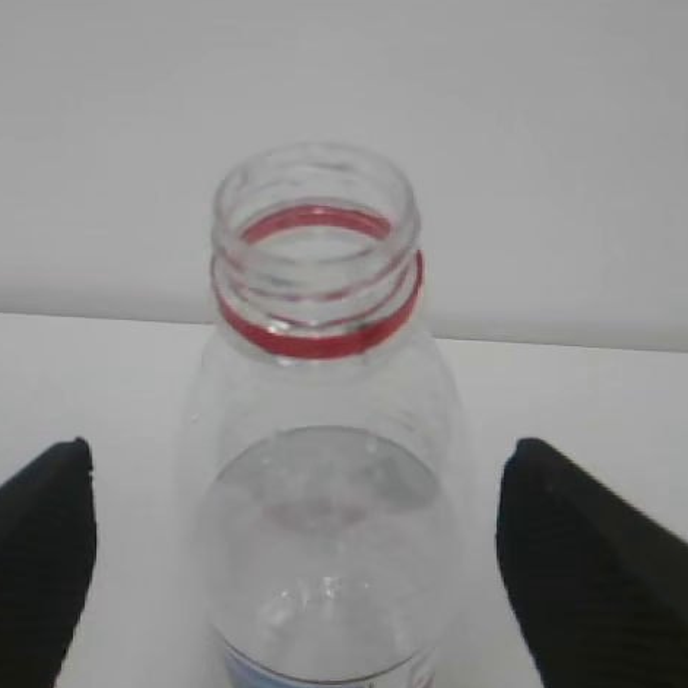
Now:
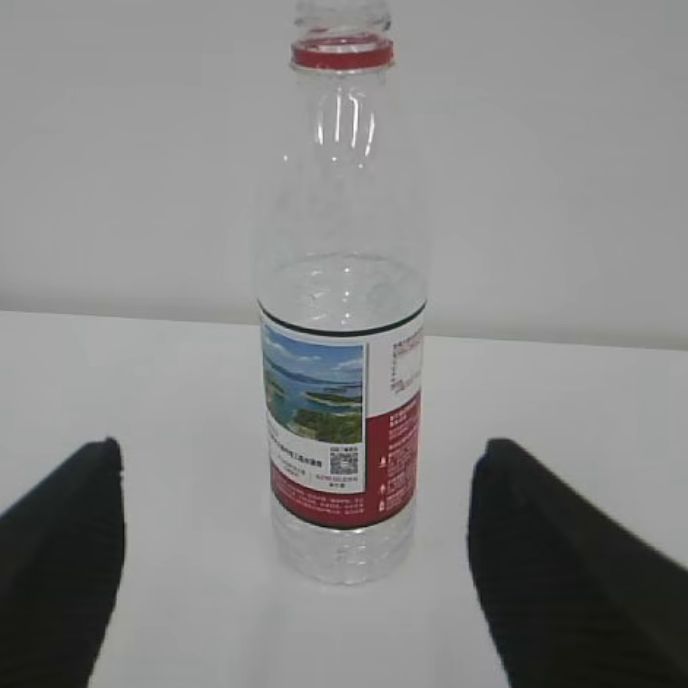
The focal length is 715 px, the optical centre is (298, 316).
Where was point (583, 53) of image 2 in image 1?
out of view
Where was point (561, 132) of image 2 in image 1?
[643, 89]
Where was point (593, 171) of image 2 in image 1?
[679, 142]
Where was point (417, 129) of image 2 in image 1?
[431, 81]
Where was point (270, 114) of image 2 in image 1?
[216, 57]
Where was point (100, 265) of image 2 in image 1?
[4, 239]
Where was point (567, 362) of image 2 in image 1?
[610, 381]
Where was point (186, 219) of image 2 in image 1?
[110, 189]
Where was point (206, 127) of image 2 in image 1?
[123, 73]
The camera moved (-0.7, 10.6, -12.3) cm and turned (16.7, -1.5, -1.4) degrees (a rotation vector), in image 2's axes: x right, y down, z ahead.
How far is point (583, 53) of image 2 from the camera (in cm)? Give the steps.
In image 1: out of view, so can't triangulate
Depth by eye: about 39.6 cm
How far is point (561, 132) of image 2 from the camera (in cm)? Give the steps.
In image 1: (643, 89)
Lens distortion: small
With the camera's turn undone = (643, 89) rotated by (-16.7, 1.5, 1.4) degrees = (653, 311)
Shift in y = 311 - 132 = 179 px
Pixels from centre = 311 - 316 = -5 px
Depth = (focal length * move down - pixels from centre * move ahead) / shift = (715 * 10.6 - (-5) * (-12.3)) / 179 = (7579 - 61.5) / 179 = 7517.5 / 179 = 42.0 cm
